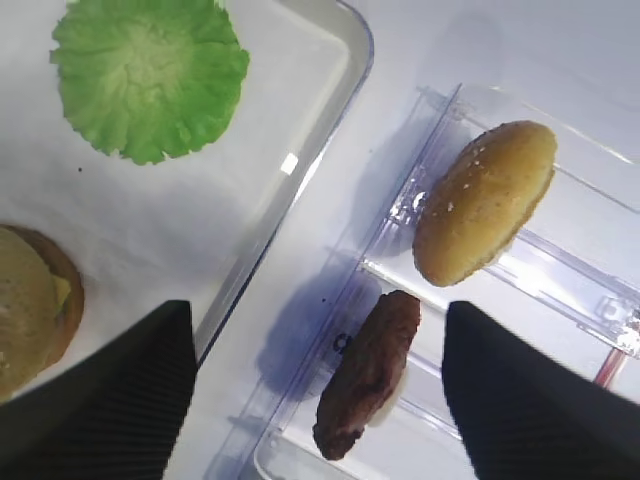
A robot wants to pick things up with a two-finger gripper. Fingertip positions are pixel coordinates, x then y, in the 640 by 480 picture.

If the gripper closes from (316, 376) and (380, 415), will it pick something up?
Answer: Yes

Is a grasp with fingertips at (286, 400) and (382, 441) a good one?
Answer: Yes

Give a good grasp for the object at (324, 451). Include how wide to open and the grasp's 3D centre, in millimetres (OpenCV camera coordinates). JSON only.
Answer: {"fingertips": [[335, 348], [400, 392]], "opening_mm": 39, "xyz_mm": [23, 73, 246]}

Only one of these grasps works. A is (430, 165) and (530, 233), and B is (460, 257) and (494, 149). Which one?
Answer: A

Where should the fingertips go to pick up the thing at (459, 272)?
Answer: [[429, 174], [525, 233]]

